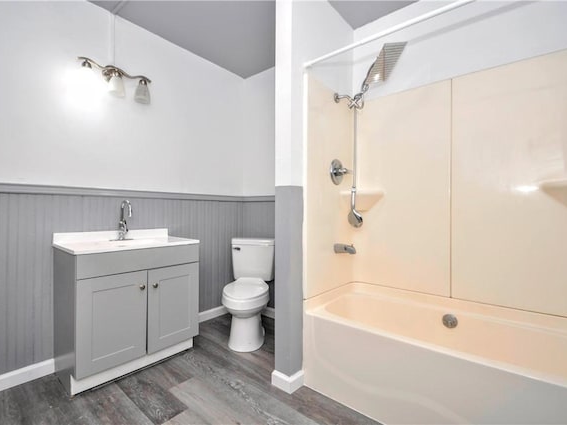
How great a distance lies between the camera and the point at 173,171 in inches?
96.6

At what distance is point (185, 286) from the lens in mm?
1998

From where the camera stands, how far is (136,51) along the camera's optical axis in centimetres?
220

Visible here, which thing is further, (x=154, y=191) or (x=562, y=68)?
(x=154, y=191)

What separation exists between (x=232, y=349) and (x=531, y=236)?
6.39 ft

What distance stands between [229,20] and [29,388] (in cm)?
268

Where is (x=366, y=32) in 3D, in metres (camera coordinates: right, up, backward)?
(0.62, 1.36, -2.22)

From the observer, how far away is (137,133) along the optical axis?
221 cm

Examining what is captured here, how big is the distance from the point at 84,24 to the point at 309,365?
2610 mm

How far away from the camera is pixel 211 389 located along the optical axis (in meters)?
1.62

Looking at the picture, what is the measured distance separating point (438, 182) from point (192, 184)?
1.93 metres

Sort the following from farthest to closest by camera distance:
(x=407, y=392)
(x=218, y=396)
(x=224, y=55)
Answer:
(x=224, y=55), (x=218, y=396), (x=407, y=392)

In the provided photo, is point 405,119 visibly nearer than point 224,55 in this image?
Yes

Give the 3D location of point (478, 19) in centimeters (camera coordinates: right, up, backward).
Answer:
(113, 112, -173)

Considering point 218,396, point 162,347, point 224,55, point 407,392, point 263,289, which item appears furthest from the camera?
point 224,55

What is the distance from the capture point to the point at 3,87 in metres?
1.61

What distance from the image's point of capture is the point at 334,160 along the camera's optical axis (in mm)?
1982

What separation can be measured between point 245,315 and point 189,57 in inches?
87.9

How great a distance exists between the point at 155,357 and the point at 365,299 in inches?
56.6

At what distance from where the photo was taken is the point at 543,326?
1507 millimetres

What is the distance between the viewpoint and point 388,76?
206cm

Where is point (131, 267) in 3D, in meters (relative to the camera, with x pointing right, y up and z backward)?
(-0.91, -0.33, -1.71)
